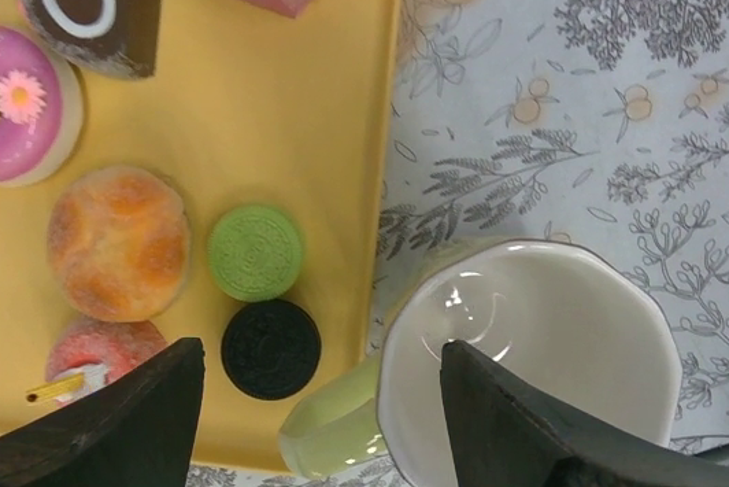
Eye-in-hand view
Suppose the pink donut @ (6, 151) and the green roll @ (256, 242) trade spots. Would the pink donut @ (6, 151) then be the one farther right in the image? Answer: yes
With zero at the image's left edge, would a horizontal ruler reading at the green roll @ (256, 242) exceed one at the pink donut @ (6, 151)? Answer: yes
